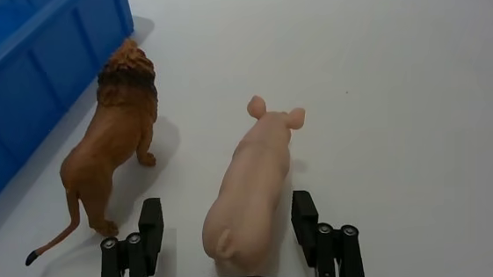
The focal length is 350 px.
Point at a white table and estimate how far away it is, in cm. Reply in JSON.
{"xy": [395, 38], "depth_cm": 28.9}
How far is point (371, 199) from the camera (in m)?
0.20
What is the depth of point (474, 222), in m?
0.19
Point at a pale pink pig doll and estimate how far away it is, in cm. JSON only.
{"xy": [258, 170], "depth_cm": 16.5}
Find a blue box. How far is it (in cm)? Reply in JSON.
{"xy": [16, 54], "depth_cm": 19.0}
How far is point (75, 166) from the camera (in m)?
0.16
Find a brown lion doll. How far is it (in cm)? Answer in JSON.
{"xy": [118, 134], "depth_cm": 17.4}
